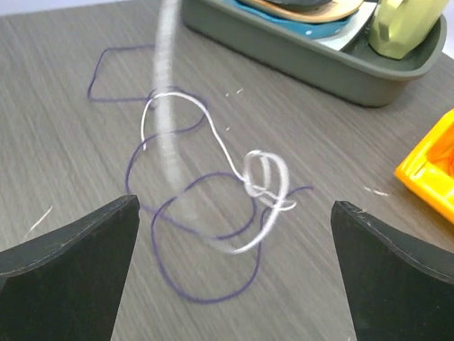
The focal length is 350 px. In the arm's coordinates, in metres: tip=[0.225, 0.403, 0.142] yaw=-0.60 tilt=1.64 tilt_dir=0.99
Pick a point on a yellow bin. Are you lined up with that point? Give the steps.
Yellow bin: at (422, 172)
Where the gripper would land if it went straight down: (207, 321)
Error right in the image ≈ 0.177 m
Error up in the image ≈ 0.122 m
Image right, in the arm's axes = (cos(yaw), sin(yaw)) = (cos(-0.60), sin(-0.60)) = (0.825, -0.565)
Image up, in the arm's axes = (-sin(yaw), cos(yaw)) = (0.565, 0.825)
Move = error right × image right + error up × image up = 0.177 × (0.825, -0.565) + 0.122 × (0.565, 0.825) = (0.215, 0.001) m
Goal = tip + move = (0.225, 0.403) + (0.215, 0.001) = (0.440, 0.404) m
Distance to move = √(0.215² + 0.001²) = 0.215 m
Lined up (within 0.02 m)? 0.215 ≥ 0.02, so no
